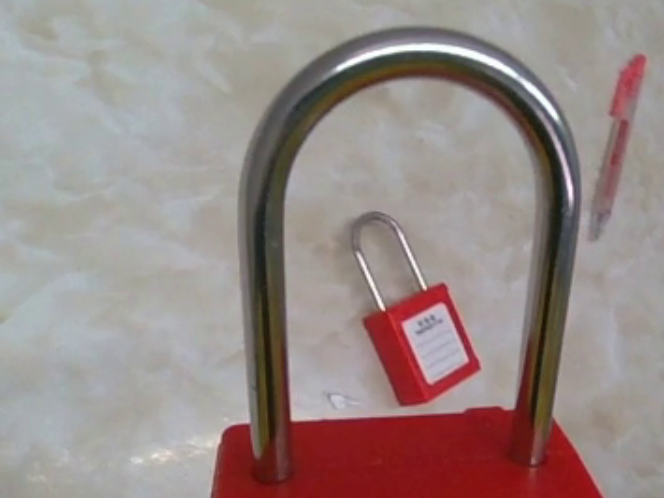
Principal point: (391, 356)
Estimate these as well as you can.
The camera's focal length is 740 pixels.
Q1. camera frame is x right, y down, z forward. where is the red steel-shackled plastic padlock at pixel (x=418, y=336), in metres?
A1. (0.012, -0.009, 0.327)

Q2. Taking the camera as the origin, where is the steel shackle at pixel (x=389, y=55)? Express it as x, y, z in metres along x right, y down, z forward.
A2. (0.000, -0.023, 0.057)

